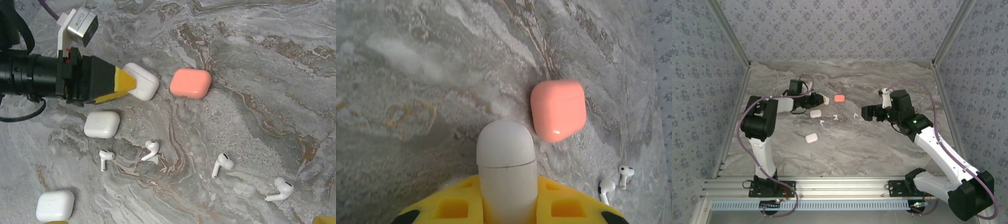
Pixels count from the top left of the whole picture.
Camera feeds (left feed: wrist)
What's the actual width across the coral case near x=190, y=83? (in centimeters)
To fit around the coral case near x=190, y=83, the fingers should spread 6.0cm.
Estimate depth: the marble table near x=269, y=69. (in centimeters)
Relative to the camera, the marble table near x=269, y=69 sits at a depth of 33.2cm.
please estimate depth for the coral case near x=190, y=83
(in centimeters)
The camera depth at the coral case near x=190, y=83 is 34.5cm.
